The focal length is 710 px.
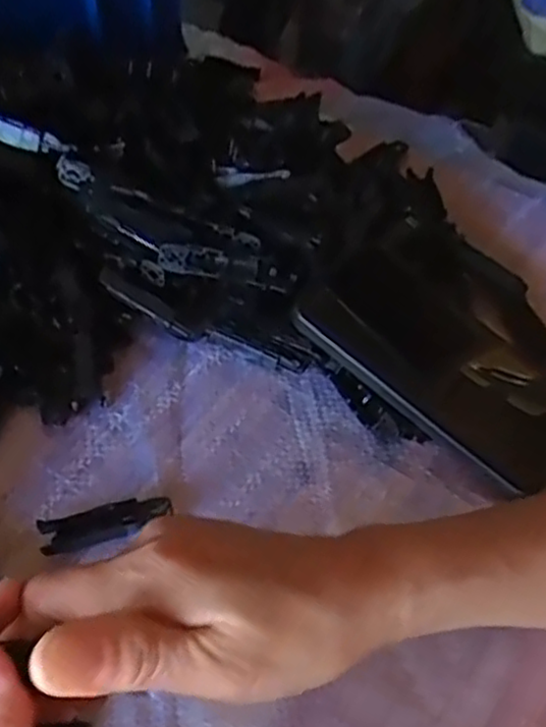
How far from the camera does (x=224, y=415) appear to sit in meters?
0.407

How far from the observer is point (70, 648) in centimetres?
17.4

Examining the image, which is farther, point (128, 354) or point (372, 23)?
point (372, 23)

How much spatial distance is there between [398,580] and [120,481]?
0.627 feet

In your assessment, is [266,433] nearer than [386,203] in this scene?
Yes

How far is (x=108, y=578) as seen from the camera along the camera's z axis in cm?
20.1

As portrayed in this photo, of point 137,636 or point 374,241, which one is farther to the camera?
point 374,241

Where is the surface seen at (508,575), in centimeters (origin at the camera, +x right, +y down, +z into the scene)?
(8.4, 7.6, 24.1)

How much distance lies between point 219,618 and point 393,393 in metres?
0.213

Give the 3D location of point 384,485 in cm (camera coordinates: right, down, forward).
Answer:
(6.0, 6.8, 37.8)

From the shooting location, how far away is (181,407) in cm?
41.0

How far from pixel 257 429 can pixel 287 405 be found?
25 millimetres

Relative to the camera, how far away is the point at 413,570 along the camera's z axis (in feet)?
0.758

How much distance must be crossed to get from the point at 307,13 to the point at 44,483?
34.18 inches

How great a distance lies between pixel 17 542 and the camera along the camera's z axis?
1.129 feet

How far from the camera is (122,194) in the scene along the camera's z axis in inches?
17.18

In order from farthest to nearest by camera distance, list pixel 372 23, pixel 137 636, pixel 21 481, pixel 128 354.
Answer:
pixel 372 23
pixel 128 354
pixel 21 481
pixel 137 636

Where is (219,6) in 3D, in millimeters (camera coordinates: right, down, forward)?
(-52, -326, 793)

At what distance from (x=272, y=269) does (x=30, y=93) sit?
172 mm

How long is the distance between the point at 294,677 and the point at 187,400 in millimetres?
231

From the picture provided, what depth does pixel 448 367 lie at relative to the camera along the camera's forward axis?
0.431m

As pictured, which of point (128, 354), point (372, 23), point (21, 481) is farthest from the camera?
point (372, 23)

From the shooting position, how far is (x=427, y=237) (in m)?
0.464
